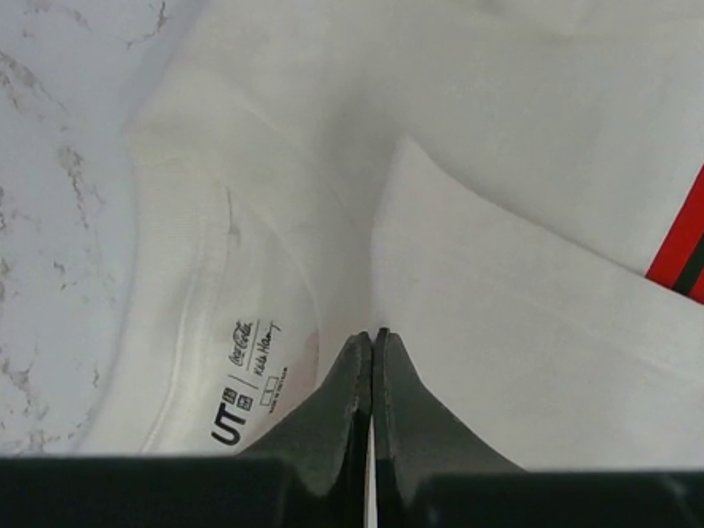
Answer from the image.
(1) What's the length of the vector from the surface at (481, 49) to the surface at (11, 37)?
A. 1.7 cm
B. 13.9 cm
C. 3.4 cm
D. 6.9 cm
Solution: B.
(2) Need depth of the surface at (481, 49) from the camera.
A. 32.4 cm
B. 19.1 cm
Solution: B.
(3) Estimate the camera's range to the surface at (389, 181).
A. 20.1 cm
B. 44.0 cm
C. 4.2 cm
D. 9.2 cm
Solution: A.
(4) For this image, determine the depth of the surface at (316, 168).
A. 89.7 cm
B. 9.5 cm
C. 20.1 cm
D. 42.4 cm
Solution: C.
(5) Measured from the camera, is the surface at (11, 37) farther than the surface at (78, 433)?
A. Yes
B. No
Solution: B.
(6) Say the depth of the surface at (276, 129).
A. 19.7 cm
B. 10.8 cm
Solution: A.
